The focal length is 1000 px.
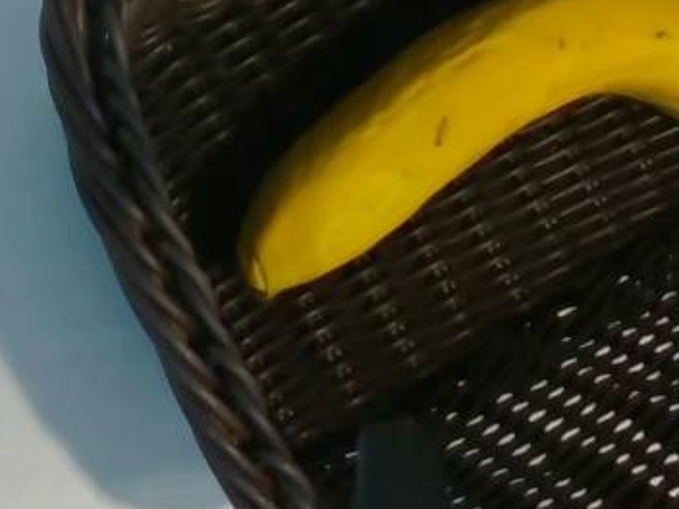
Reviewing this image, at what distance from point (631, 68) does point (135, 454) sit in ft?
0.358

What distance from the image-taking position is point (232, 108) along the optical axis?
6.76 inches

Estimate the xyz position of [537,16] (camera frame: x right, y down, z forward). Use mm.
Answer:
(32, -39, 163)

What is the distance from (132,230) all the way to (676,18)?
10.0 cm

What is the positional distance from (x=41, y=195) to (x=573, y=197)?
0.323 feet

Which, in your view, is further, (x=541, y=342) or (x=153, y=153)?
(x=541, y=342)

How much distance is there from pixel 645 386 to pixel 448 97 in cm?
6.2

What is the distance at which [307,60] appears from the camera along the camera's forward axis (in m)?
0.175

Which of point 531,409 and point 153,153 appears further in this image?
point 531,409

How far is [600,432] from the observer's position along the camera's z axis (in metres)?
0.176

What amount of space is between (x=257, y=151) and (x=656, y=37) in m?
0.070

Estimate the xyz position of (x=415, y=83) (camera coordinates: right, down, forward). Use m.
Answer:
(0.012, -0.027, 0.159)

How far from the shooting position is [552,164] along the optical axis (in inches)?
7.51

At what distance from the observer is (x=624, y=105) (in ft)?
0.635

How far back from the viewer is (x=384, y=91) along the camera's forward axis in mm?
160

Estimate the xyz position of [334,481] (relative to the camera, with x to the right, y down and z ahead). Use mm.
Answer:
(-1, 39, 179)

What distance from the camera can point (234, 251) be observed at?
0.571 ft

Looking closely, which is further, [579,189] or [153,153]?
[579,189]

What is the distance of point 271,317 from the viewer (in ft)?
0.582

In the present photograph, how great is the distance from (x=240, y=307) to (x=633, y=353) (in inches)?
2.76

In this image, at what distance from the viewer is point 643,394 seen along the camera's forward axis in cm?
17.9
